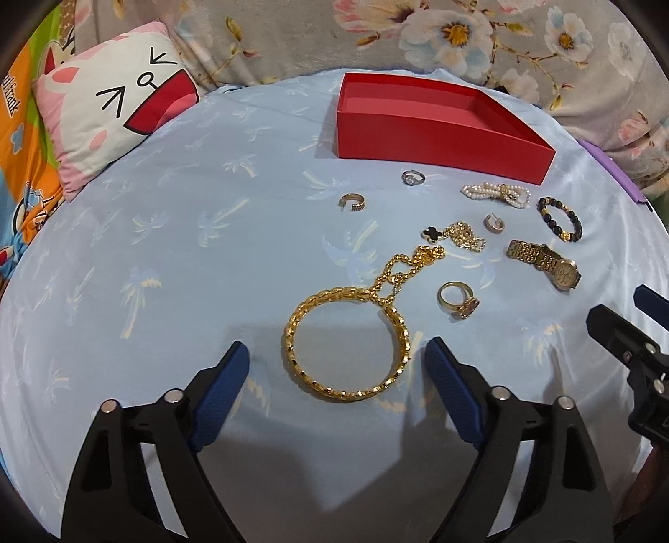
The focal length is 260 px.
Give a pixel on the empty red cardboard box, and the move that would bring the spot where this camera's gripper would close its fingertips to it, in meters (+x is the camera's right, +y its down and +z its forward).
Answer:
(439, 142), offset (0.098, -0.155, 0.074)

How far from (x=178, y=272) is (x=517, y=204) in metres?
0.283

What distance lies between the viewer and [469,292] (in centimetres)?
13.4

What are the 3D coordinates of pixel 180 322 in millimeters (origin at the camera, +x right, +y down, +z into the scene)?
(-90, 30, 128)

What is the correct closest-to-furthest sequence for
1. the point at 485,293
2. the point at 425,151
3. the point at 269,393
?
the point at 269,393
the point at 485,293
the point at 425,151

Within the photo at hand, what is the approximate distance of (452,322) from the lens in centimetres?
12.6

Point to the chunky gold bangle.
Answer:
(347, 343)

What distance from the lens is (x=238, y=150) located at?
25.8cm

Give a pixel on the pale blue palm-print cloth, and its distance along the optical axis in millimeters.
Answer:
(167, 259), 158 millimeters

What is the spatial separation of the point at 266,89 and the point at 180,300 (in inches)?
17.64

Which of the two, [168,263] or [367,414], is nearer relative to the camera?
[367,414]

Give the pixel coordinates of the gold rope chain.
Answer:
(402, 271)

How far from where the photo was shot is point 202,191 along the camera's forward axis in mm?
208

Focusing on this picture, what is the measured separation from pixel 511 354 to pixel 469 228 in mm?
96

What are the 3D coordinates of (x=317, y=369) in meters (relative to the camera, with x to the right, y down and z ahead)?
(-0.008, 0.046, 0.114)

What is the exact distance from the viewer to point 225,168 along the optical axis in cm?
23.2

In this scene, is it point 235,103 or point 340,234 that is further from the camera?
point 235,103

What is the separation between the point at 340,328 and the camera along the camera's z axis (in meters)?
0.127

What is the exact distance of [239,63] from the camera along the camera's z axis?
0.416 metres

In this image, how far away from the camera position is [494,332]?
11.9 centimetres

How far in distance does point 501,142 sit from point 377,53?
423 mm
